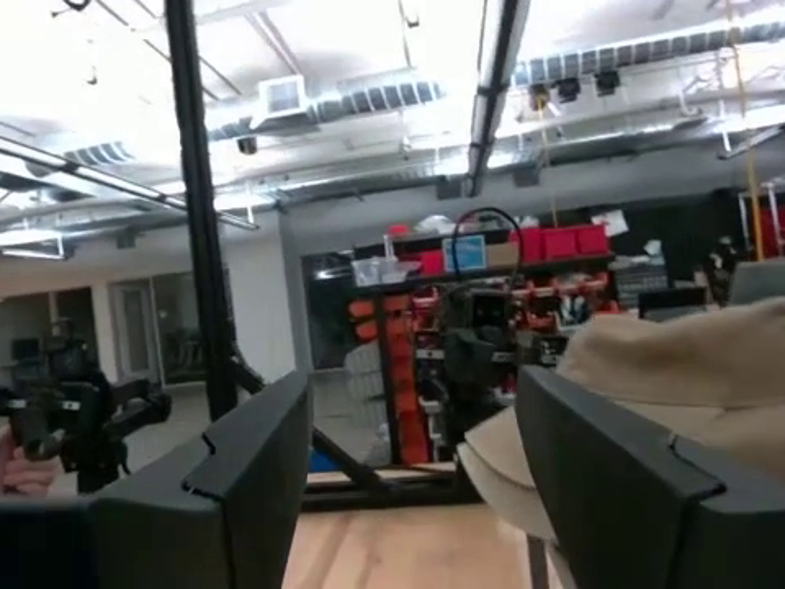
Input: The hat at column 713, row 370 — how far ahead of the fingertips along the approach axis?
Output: Around 6.7 in
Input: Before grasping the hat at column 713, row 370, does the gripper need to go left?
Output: No
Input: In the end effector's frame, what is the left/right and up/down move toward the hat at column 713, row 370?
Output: Right: 7.5 in, then down: 3.4 in
